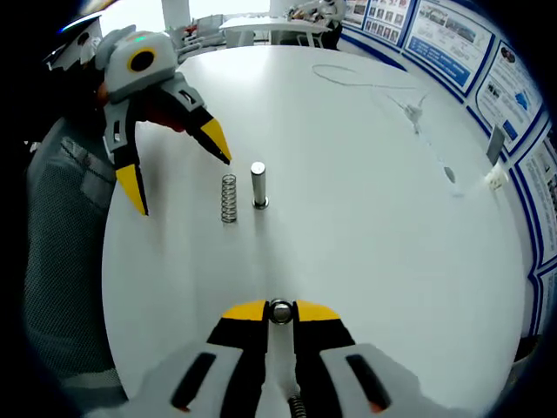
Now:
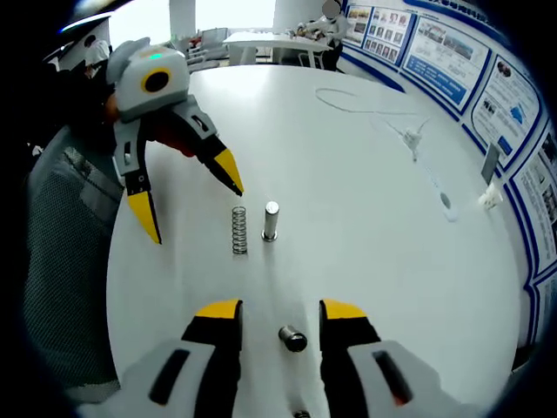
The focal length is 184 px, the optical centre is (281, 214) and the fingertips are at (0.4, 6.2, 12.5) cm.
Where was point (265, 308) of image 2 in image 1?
[256, 280]
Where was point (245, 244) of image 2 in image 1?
[235, 212]
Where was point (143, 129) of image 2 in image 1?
[132, 108]
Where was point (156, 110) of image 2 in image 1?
[143, 89]
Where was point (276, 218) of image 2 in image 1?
[263, 180]
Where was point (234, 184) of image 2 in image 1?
[221, 152]
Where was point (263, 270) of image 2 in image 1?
[254, 239]
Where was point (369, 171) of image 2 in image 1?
[367, 141]
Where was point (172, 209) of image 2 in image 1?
[164, 187]
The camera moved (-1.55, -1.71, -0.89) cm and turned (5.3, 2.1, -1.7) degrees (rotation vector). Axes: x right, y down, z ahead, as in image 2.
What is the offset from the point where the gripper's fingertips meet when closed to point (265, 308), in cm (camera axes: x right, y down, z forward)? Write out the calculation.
In image 1: (256, 280)
Lens distortion: small
With the camera's turn undone = (256, 280) rotated by (-5.3, -2.1, 1.7) degrees = (246, 299)
Disparity in x = 246 − 265 = -19 px
Pixels from centre = 246 − 281 = -35 px
Depth = (focal length × move right − pixels from centre × move ahead) / disparity = (184 × (-1.55) − (-35) × (-0.89)) / (-19) = (-285.2 − 31.15) / (-19) = -316.35 / (-19) = 16.7 cm
Right of the camera ≈ -1.7 cm
Down from the camera ≈ 9.5 cm
Offset = (right, down, depth) − fingertips = (-1.7, 9.5, 16.7) − (0.4, 6.2, 12.5) = (-2.1, 3.3, 4.2) cm
Is that point where the fingertips would close? no
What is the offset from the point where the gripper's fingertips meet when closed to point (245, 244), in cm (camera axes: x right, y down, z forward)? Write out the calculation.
In image 1: (235, 212)
Lens distortion: small
With the camera's turn undone = (235, 212) rotated by (-5.3, -2.1, 1.7) degrees = (227, 228)
Disparity in x = 227 − 245 = -18 px
Pixels from centre = 227 − 281 = -54 px
Depth = (focal length × move right − pixels from centre × move ahead) / disparity = (184 × (-1.55) − (-54) × (-0.89)) / (-18) = (-285.2 − 48.06) / (-18) = -333.26 / (-18) = 18.5 cm
Right of the camera = (x − centre x) × depth / focal length = (245 − 281) × 18.5 / 184 = -3.6 cm
Down from the camera = (y − centre y) × depth / focal length = (244 − 214) × 18.5 / 184 = 3.0 cm
Offset = (right, down, depth) − fingertips = (-3.6, 3.0, 18.5) − (0.4, 6.2, 12.5) = (-4.0, -3.2, 6.0) cm
Is that point where the fingertips would close? no
